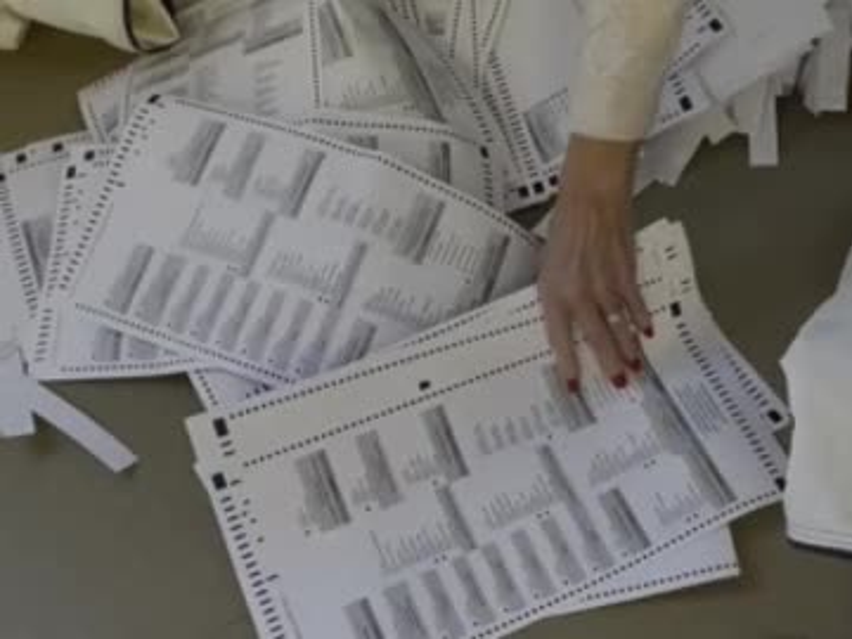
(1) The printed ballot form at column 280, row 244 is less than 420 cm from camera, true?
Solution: yes
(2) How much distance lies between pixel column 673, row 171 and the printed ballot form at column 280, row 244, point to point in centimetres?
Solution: approximately 34 cm
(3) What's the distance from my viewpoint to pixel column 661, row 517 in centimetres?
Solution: approximately 184 cm
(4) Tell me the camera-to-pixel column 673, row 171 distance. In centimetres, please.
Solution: approximately 203 cm
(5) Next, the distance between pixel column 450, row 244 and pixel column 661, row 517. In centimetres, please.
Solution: approximately 29 cm
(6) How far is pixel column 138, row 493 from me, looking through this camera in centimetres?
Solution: approximately 189 cm
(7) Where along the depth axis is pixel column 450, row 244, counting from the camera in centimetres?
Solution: approximately 195 cm
